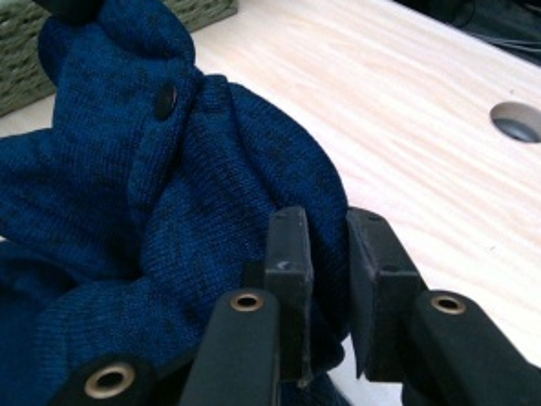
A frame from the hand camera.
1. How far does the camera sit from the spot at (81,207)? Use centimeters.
roughly 13.7 centimeters
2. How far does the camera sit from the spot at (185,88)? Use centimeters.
roughly 11.8 centimeters
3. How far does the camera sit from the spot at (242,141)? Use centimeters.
roughly 11.5 centimeters
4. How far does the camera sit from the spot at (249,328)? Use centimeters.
roughly 6.1 centimeters
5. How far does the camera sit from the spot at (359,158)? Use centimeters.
roughly 29.3 centimeters
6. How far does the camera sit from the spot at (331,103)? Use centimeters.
roughly 33.0 centimeters
